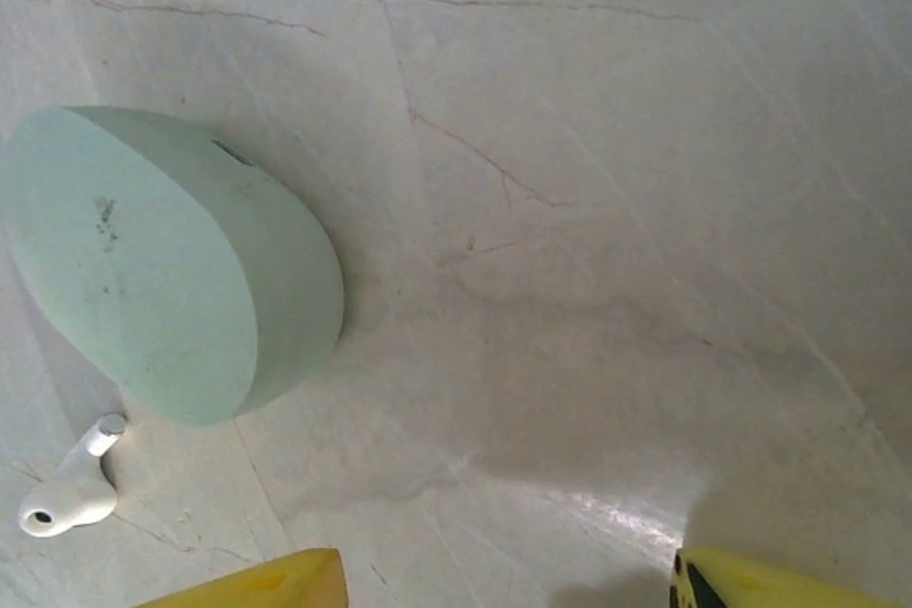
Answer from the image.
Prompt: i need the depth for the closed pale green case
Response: About 8.8 cm.

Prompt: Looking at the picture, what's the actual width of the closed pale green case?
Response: About 5.8 cm.

